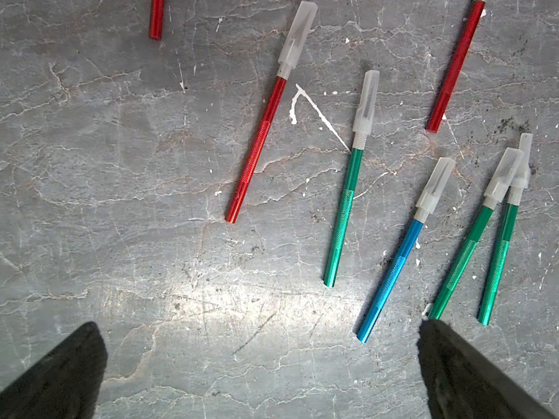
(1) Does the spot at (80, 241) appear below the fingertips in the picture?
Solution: no
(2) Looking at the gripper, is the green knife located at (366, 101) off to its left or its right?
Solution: right
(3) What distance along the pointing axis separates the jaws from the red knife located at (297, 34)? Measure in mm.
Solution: approx. 157mm
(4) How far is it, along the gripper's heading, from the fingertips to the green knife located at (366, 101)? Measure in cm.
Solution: approx. 15.0cm
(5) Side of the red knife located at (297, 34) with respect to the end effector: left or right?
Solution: right
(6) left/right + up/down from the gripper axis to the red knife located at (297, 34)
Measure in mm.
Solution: 22mm right and 63mm up
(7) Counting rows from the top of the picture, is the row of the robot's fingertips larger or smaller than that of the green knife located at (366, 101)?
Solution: larger
